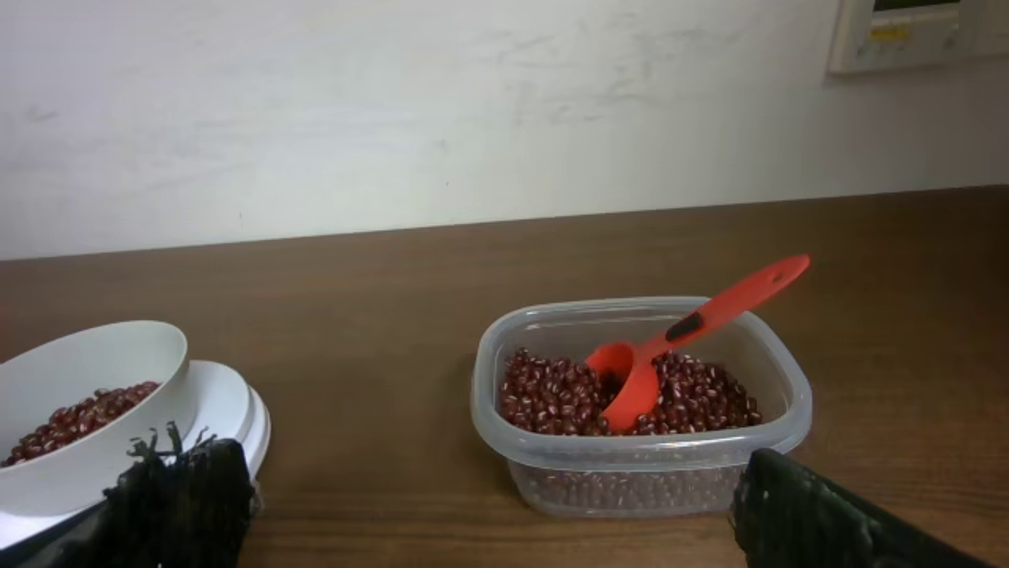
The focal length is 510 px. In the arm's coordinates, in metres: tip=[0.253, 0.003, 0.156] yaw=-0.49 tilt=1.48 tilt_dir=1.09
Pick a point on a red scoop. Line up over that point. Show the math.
Red scoop: at (699, 325)
Going straight down, the gripper lands: below the image
Error right in the image ≈ 0.089 m
Error up in the image ≈ 0.143 m
Image right, in the arm's axes = (cos(yaw), sin(yaw)) = (cos(-0.49), sin(-0.49)) = (0.882, -0.471)
Image up, in the arm's axes = (-sin(yaw), cos(yaw)) = (0.471, 0.882)
Move = error right × image right + error up × image up = 0.089 × (0.882, -0.471) + 0.143 × (0.471, 0.882) = (0.146, 0.084) m
Goal = tip + move = (0.253, 0.003) + (0.146, 0.084) = (0.399, 0.087) m
Length of the move = √(0.146² + 0.084²) = 0.168 m
Lined up already (within 0.02 m)? 0.168 ≥ 0.02, so no
